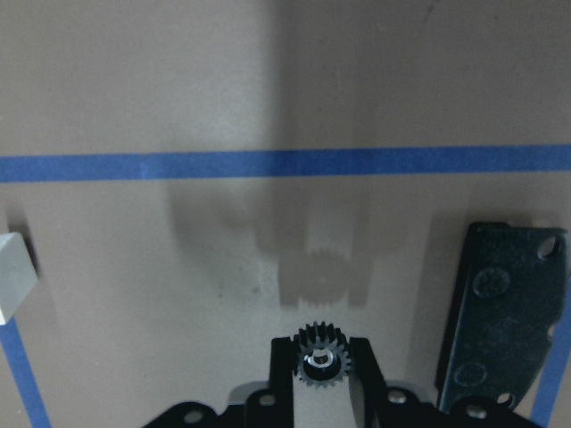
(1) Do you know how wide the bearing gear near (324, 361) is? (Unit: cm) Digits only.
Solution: 1.8
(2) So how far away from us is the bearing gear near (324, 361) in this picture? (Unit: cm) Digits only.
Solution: 14.3
